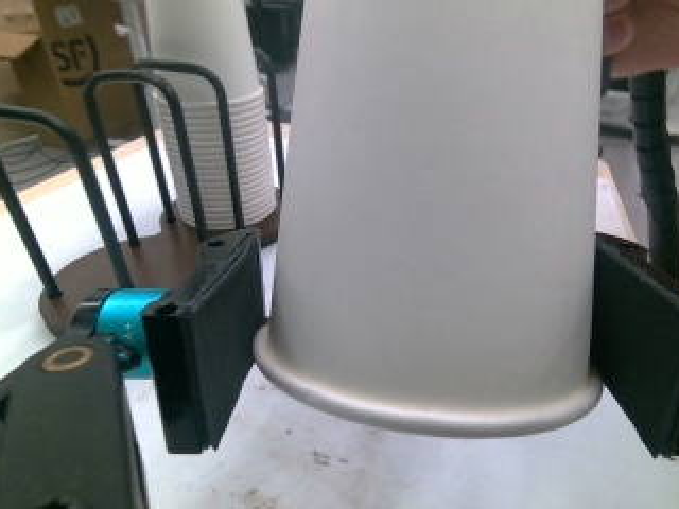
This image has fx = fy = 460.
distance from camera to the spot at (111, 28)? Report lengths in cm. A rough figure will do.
About 235 centimetres.
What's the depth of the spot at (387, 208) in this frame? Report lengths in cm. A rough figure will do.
I'd estimate 8 centimetres.
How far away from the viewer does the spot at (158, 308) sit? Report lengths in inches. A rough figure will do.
Approximately 3 inches.
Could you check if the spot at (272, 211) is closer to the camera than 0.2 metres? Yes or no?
No
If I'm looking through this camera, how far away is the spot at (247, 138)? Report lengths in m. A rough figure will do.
Roughly 0.33 metres.
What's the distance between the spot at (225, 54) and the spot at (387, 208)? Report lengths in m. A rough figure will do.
I'd say 0.27 metres.
